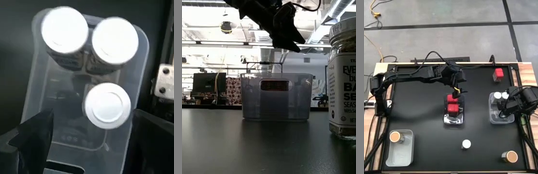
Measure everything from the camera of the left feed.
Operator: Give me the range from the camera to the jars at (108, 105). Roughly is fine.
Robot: 15 cm.
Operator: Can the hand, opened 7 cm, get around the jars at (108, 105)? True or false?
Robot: True
